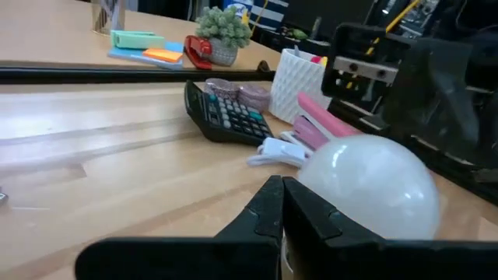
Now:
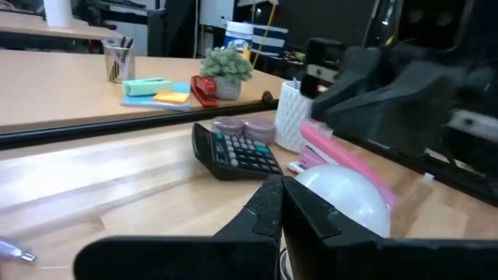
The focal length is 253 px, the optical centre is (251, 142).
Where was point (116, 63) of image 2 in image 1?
[103, 11]
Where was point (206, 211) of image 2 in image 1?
[195, 170]
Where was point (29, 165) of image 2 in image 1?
[1, 103]
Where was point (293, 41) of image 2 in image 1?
[293, 17]
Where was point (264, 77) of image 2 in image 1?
[260, 48]
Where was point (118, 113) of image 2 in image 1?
[105, 63]
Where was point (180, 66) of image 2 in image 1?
[172, 26]
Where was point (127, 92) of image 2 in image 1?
[115, 42]
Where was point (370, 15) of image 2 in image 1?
[373, 1]
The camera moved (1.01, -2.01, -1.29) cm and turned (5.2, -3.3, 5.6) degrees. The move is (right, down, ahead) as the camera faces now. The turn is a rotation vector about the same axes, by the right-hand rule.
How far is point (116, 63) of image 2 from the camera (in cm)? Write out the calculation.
In image 1: (103, 11)
Lens distortion: small
Without the rotation = (103, 11) rotated by (-5.2, 3.3, -5.6) degrees = (117, 55)
Disparity in y = 55 − 63 = -8 px, too small to triangulate
Estimated depth ≈ 71.9 cm
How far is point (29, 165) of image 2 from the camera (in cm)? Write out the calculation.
In image 1: (1, 103)
Lens distortion: small
Without the rotation = (1, 103) rotated by (-5.2, 3.3, -5.6) degrees = (28, 150)
Disparity in y = 150 − 165 = -15 px
Pixels from centre = 150 − 142 = 8 px
Depth = (focal length × move down − pixels from centre × move ahead) ÷ disparity = (253 × (-2.01) − 8 × (-1.29)) ÷ (-15) = (-508.53 − (-10.32)) ÷ (-15) = -498.21 ÷ (-15) = 33.2 cm
